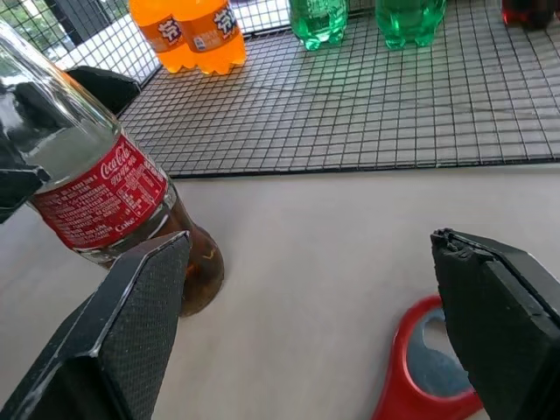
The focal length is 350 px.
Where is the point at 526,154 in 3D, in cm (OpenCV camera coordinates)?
(14.7, -3.3, 20.2)

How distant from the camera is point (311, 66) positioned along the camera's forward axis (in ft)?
1.13

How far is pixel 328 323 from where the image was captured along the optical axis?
6.68 inches

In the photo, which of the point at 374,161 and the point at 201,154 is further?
the point at 201,154

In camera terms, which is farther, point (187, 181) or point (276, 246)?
point (187, 181)

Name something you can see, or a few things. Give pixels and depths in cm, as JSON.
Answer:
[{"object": "red bottle opener", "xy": [404, 395], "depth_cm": 13.6}]

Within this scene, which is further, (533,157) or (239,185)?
(239,185)

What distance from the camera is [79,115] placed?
130mm

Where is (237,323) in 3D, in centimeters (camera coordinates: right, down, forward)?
(-2.1, 6.1, 18.5)

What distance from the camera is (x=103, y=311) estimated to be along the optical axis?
0.06 meters

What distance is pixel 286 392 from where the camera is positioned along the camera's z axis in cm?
15.4

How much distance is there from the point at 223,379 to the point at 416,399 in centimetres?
8.7

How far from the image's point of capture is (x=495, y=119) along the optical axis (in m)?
0.23

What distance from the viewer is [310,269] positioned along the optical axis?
19.4 centimetres

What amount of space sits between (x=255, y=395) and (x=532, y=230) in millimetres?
156

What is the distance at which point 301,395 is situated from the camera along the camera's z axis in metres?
0.15

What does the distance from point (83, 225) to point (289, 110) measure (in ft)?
0.68

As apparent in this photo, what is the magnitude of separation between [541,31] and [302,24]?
0.676ft
